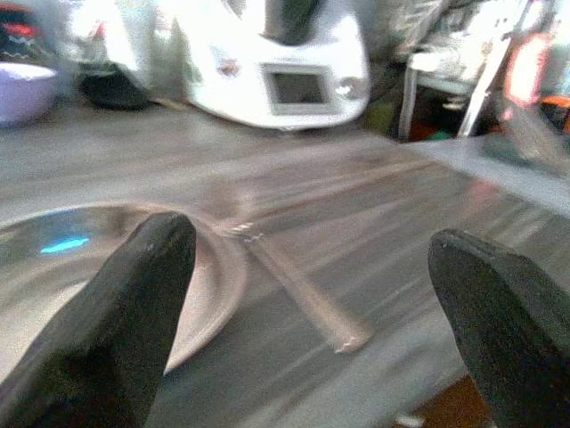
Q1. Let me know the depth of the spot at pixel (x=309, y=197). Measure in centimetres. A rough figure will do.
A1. 37 cm

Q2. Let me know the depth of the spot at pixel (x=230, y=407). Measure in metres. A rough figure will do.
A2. 0.17 m

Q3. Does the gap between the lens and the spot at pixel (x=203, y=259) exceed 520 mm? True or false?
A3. false

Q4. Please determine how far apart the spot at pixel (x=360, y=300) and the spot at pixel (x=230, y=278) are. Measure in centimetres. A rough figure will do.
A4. 9 cm

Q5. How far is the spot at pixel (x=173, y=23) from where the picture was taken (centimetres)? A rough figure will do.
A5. 62 cm

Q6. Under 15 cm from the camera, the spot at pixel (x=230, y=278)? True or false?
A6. false

